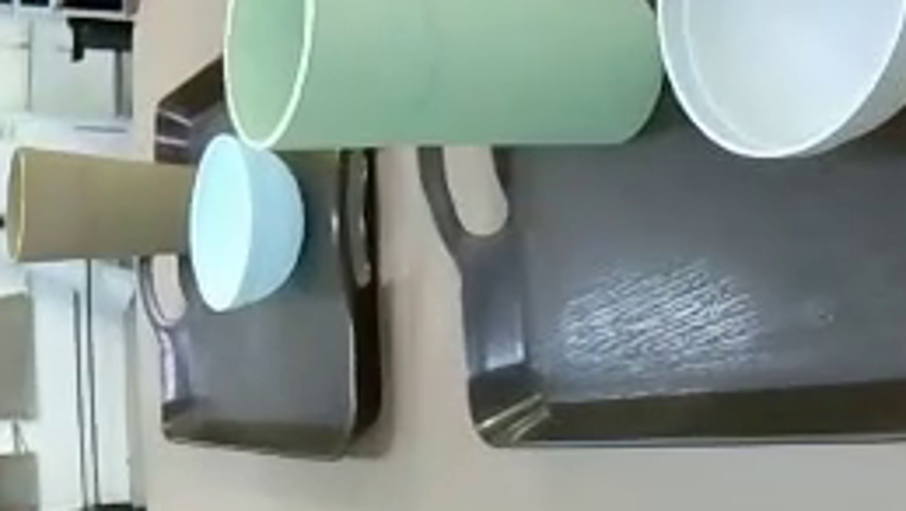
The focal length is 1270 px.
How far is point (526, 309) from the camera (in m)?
0.596
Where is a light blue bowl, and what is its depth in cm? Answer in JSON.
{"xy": [243, 222], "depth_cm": 75.9}
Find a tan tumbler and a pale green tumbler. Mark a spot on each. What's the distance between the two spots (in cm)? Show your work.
Tan tumbler: pixel (71, 204), depth ≈ 86.0 cm
Pale green tumbler: pixel (369, 33), depth ≈ 42.7 cm
Offset across the image ≈ 29.5 cm
Depth offset = 86.0 - 42.7 = 43.3 cm
Straight-line distance = √(offset across the image² + depth offset²) = √(29.5² + 43.3²) = 52.4 cm
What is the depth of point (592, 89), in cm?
49.5
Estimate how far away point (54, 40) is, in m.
3.978
